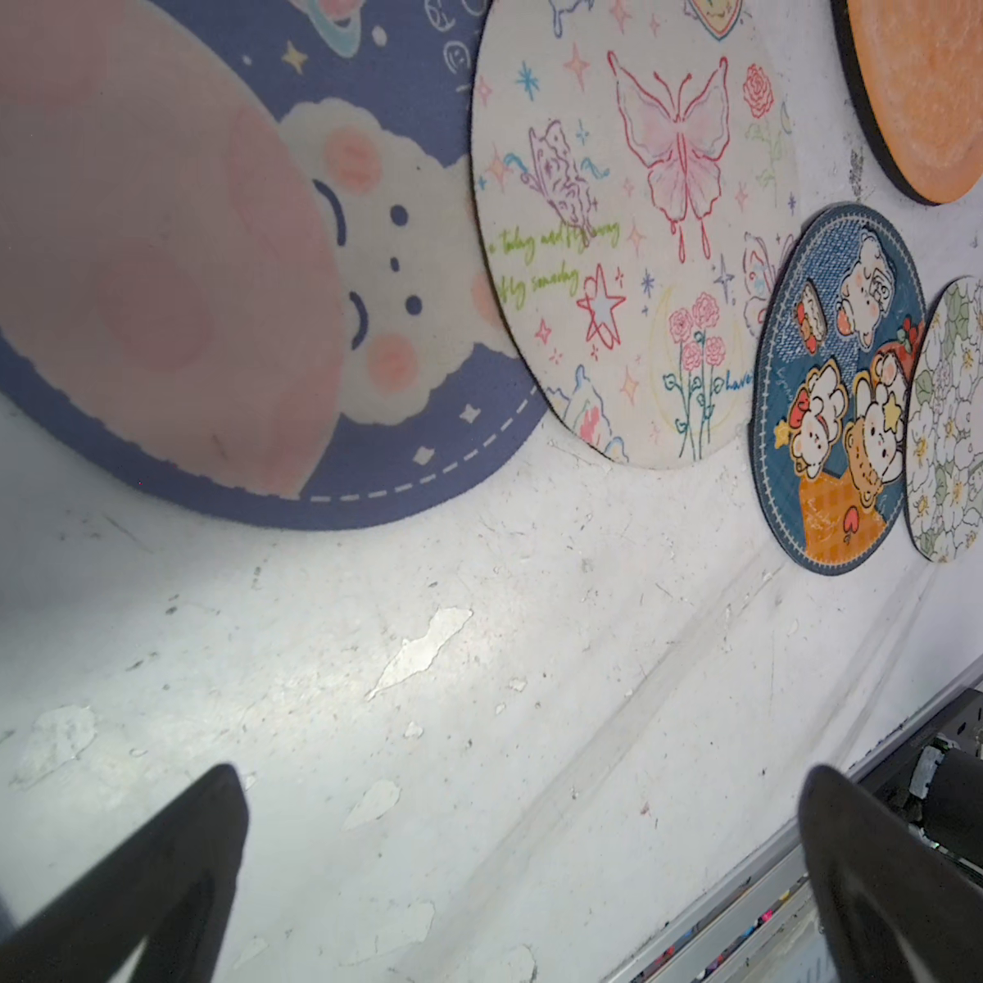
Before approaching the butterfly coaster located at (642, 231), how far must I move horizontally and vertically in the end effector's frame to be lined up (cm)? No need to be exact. 4 cm to the right / 7 cm up
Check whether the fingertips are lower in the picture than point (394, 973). no
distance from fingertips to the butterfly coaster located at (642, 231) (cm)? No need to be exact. 18 cm
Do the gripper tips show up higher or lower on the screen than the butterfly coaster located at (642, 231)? lower
